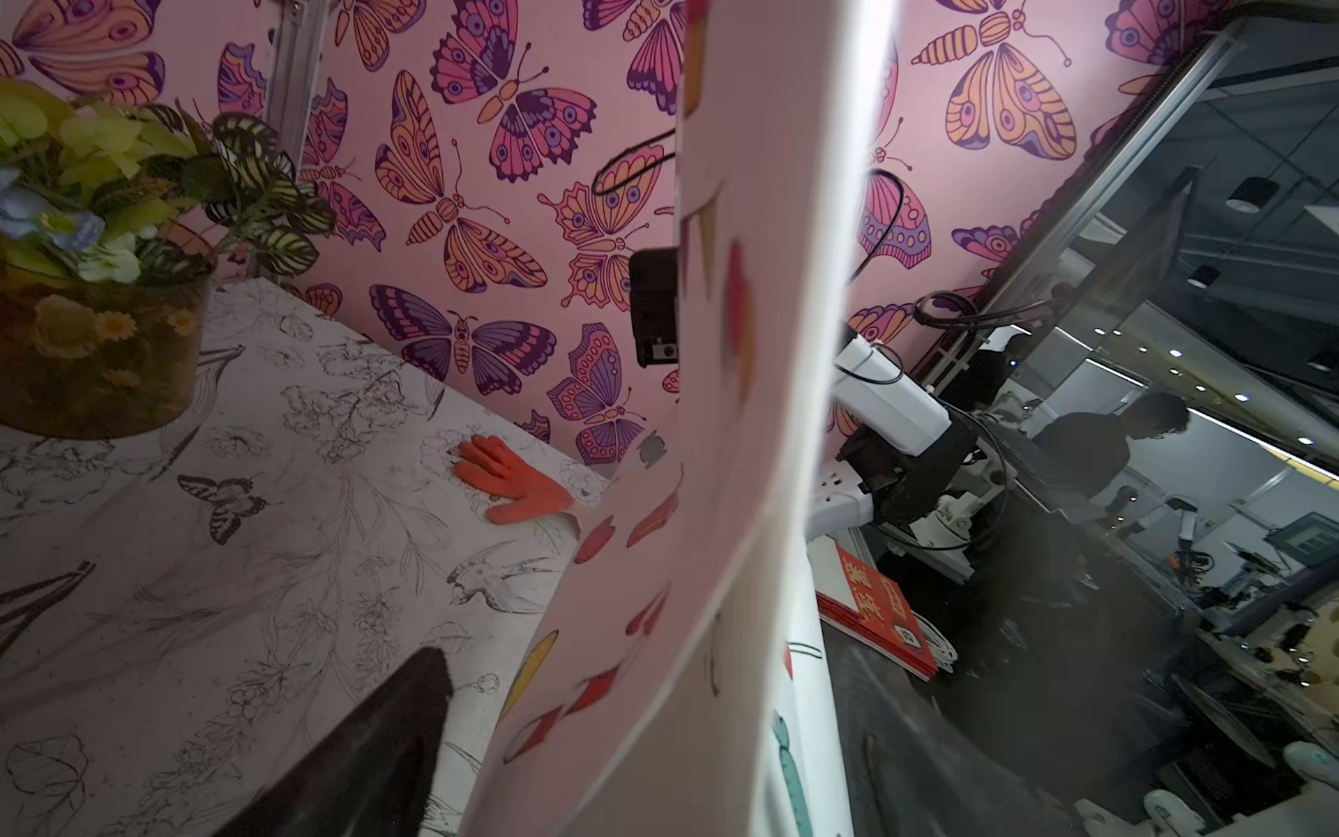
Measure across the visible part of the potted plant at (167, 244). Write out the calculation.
Real size ≈ 30.8 cm
Edge pixels: (167, 106), (167, 422)
Apparent size = 422 - 106 = 316 px
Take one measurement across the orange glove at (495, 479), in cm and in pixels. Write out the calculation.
Real size ≈ 14.5 cm
Edge pixels: (459, 452), (542, 516)
Apparent size = sqrt((542 - 459)^2 + (516 - 452)^2) = 105 px
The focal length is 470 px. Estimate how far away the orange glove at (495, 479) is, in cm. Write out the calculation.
Distance = focal length * real size / apparent size = 470 * 14.5 / 105 = 64.9 cm
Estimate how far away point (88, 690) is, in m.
0.32
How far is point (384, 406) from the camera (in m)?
0.67
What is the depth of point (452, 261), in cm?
74.5
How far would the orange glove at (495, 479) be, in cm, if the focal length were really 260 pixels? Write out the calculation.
Distance = focal length * real size / apparent size = 260 * 14.5 / 105 = 35.9 cm
